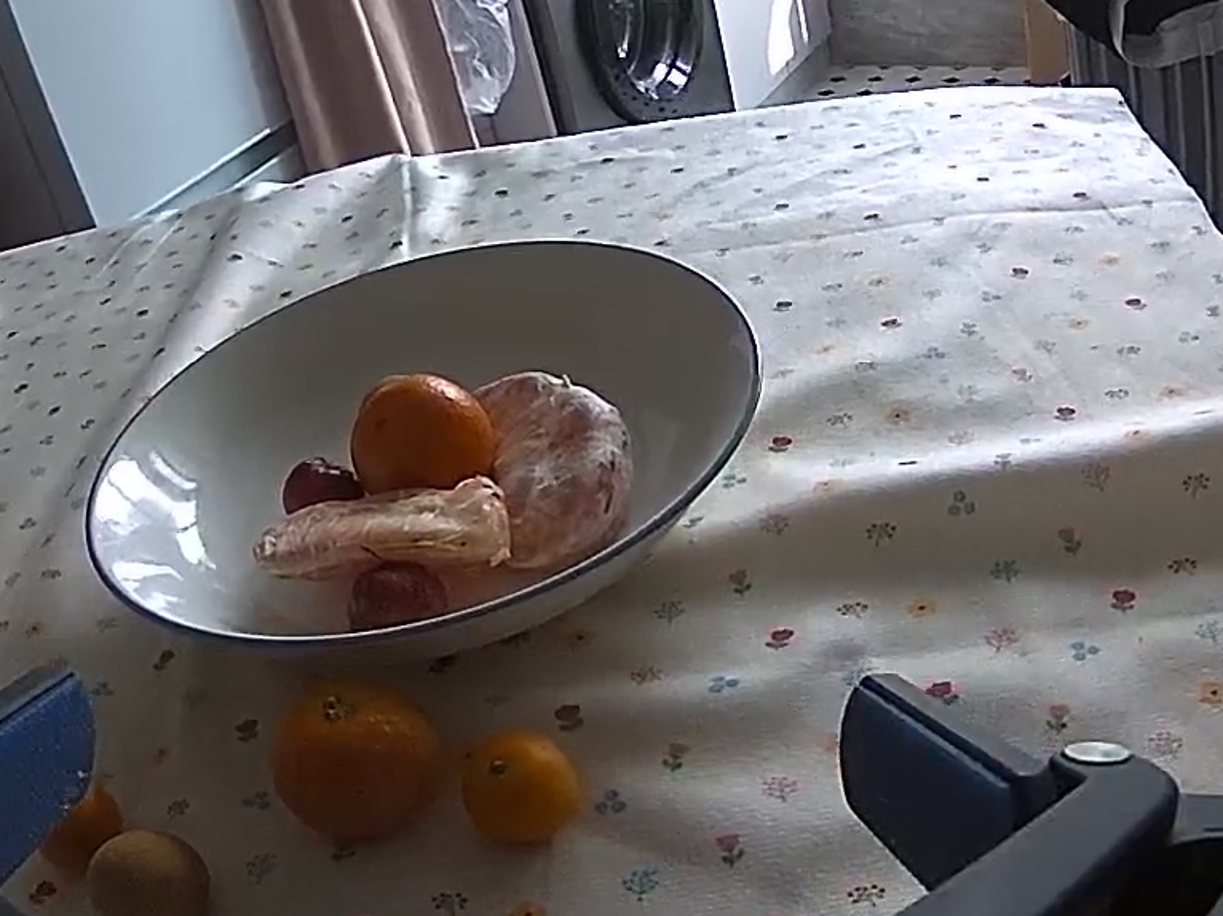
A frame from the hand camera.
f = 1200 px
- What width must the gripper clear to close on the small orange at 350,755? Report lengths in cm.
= 4
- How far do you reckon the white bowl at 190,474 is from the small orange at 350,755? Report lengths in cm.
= 16
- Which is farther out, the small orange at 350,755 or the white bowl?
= white bowl
